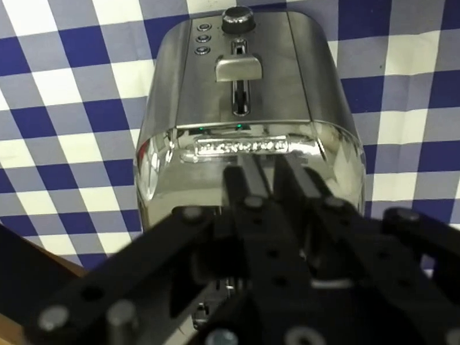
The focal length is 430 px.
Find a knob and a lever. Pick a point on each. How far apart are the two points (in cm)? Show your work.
Knob: at (238, 23), depth ≈ 32.3 cm
Lever: at (238, 69), depth ≈ 25.3 cm
Offset across the image ≈ 4.7 cm
Depth offset = 32.3 - 25.3 = 7.0 cm
Straight-line distance = √(offset across the image² + depth offset²) = √(4.7² + 7.0²) = 8.4 cm
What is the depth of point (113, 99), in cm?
45.0
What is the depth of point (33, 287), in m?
0.80
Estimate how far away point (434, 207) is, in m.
0.47
